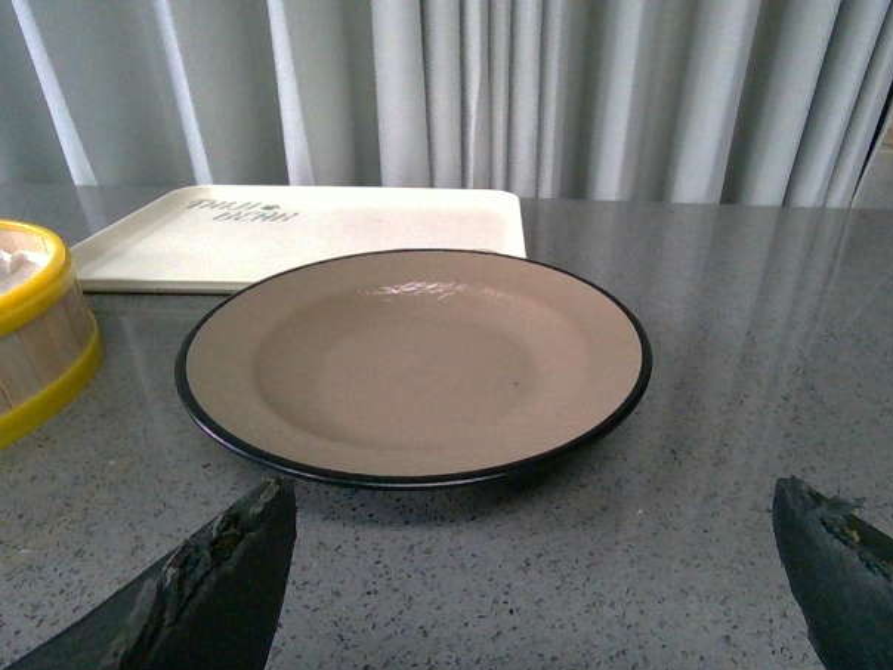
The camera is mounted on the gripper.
| the steamer basket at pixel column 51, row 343 horizontal side vs hand | left |
| forward distance from the fingertips along the approach axis to the steamer basket | 19.4 cm |
| fingertip distance (the plate at pixel column 419, row 369) | 22.6 cm |
